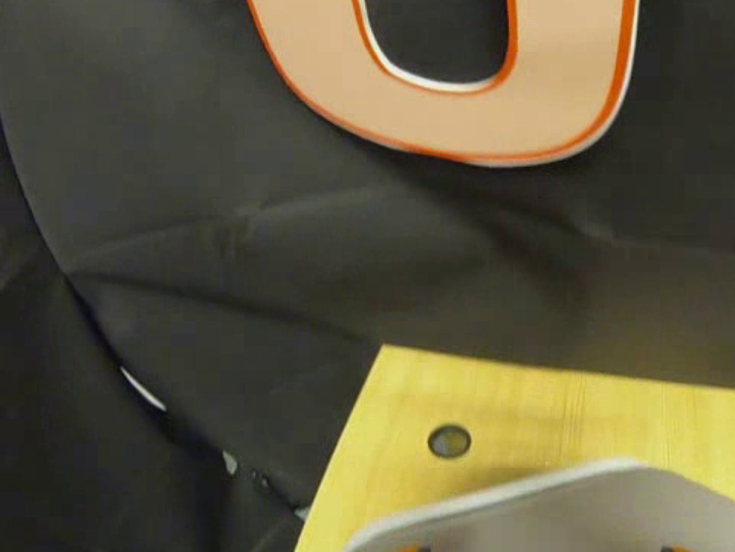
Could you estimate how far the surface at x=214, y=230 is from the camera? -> about 51.1 cm
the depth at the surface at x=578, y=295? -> about 44.7 cm
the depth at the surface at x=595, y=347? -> about 50.7 cm
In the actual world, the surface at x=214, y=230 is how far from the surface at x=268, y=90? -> about 18.0 cm
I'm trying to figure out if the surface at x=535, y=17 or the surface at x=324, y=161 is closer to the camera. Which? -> the surface at x=535, y=17
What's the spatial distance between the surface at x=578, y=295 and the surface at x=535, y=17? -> about 30.9 cm
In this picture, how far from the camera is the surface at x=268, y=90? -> about 39.8 cm
